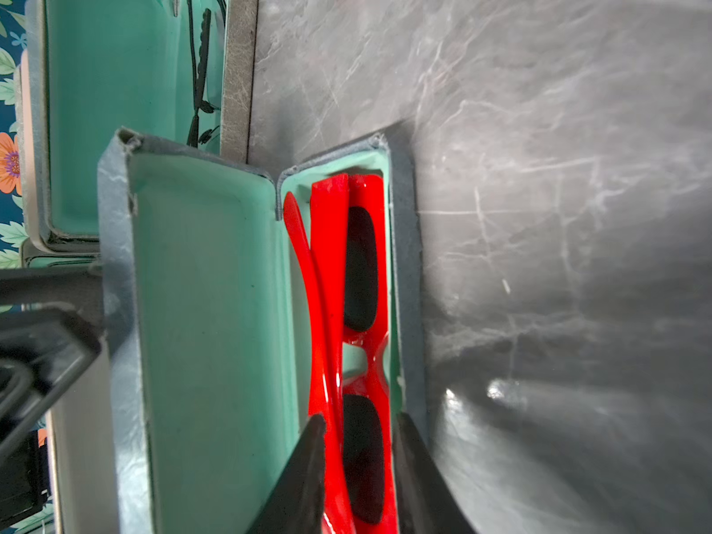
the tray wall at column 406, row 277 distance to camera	10.8 cm.
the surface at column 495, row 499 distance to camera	10.2 cm.
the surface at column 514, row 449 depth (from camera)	9.8 cm.
